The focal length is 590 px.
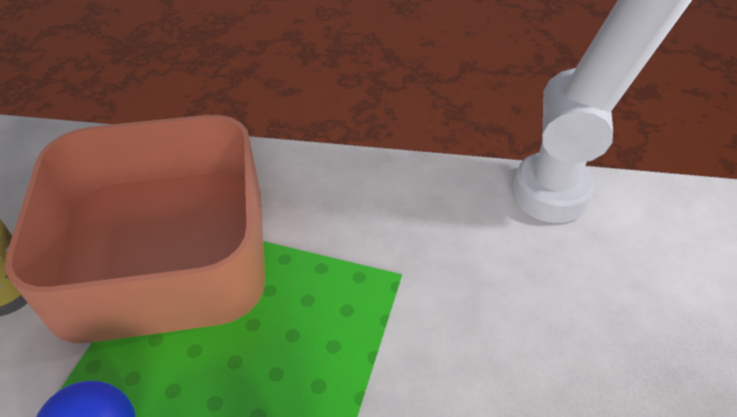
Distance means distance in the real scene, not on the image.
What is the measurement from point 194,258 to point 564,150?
1.274 ft

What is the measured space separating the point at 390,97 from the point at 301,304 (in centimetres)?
143.8

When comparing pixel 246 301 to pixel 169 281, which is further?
pixel 246 301

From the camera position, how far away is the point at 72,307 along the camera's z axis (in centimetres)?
50.9

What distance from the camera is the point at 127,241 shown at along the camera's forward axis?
2.060ft

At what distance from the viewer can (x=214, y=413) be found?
1.661ft

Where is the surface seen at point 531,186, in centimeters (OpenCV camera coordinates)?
(17.6, -2.4, 63.8)

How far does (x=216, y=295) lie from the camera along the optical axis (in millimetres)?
530

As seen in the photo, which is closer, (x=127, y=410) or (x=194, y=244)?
(x=127, y=410)

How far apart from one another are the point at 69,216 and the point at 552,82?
531 millimetres

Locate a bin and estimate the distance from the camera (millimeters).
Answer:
(141,228), 640 millimeters

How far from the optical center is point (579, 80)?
54.3 cm

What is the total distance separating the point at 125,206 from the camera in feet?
2.171

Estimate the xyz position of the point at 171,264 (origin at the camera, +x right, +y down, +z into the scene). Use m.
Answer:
(-0.202, 0.058, 0.608)

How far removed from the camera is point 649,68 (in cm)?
203.9

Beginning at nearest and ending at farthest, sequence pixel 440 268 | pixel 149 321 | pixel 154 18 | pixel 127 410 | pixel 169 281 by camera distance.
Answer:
pixel 127 410, pixel 169 281, pixel 149 321, pixel 440 268, pixel 154 18

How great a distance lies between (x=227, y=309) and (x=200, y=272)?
0.064 metres

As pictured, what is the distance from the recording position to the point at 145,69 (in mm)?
2044
